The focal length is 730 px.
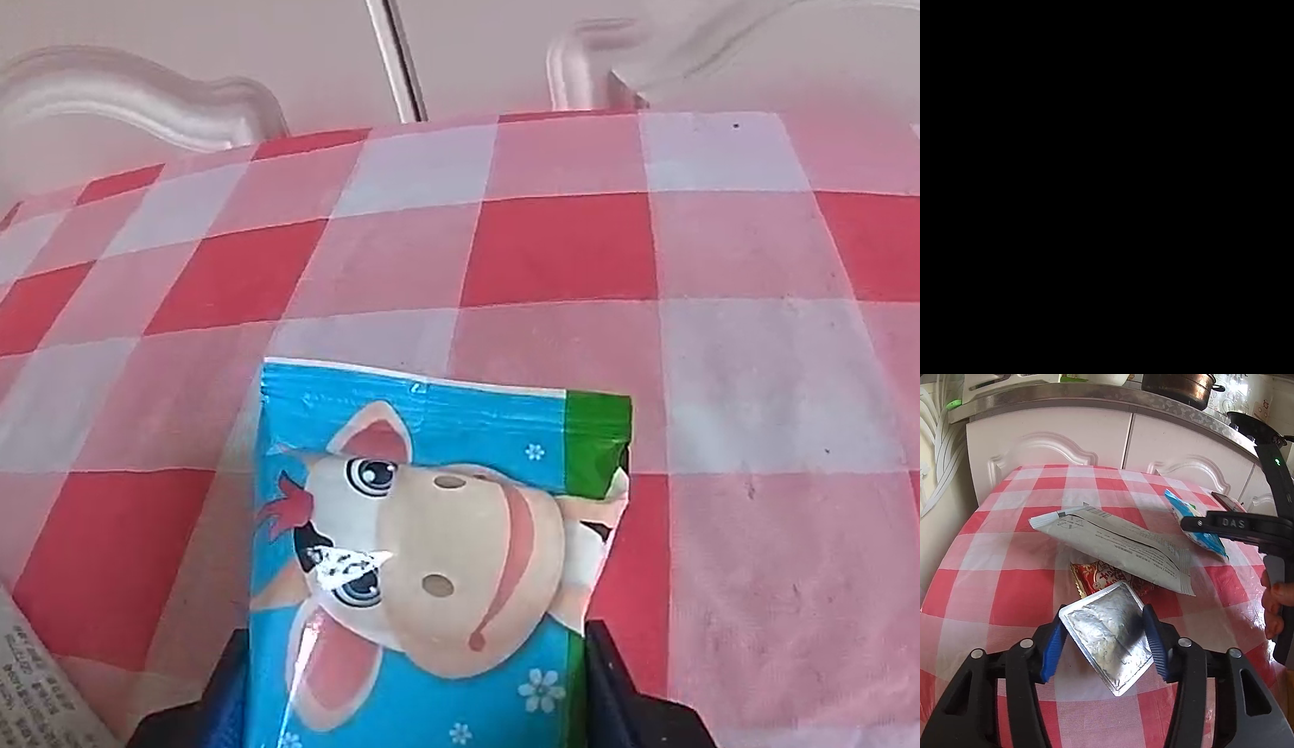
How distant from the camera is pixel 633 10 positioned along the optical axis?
0.254m

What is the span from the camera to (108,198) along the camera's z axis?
1.082 ft

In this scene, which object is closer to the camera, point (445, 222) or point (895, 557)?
point (895, 557)

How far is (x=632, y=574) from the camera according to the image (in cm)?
13.7

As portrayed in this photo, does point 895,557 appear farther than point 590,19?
No

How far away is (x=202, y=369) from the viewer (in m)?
0.212

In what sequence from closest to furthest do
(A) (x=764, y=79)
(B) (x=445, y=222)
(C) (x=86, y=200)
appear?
1. (B) (x=445, y=222)
2. (A) (x=764, y=79)
3. (C) (x=86, y=200)

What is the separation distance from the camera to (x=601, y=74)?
0.277 m

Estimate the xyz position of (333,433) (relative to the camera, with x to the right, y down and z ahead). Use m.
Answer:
(-0.023, 0.011, 0.132)

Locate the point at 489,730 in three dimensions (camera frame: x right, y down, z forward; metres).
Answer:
(0.005, 0.052, 0.097)

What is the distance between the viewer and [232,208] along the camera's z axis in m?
0.283

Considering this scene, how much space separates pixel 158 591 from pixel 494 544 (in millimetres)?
89

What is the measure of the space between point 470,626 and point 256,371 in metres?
0.122

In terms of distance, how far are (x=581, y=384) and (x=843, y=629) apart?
84mm

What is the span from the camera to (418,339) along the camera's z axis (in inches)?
7.86

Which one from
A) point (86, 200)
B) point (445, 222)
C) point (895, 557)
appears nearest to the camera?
point (895, 557)

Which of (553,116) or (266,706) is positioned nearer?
(266,706)

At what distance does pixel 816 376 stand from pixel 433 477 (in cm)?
10.0

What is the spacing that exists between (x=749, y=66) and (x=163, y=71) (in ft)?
0.853

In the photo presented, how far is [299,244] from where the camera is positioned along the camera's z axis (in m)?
0.250

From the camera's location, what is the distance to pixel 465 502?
122 millimetres

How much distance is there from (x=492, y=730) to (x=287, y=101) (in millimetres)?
292

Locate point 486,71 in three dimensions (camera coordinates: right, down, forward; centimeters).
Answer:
(1.2, -12.7, 28.6)
